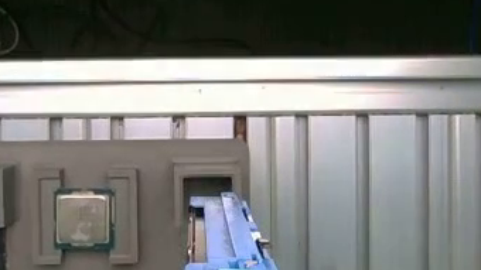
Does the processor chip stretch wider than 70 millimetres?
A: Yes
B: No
B
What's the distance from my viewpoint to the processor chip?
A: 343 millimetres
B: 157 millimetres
A
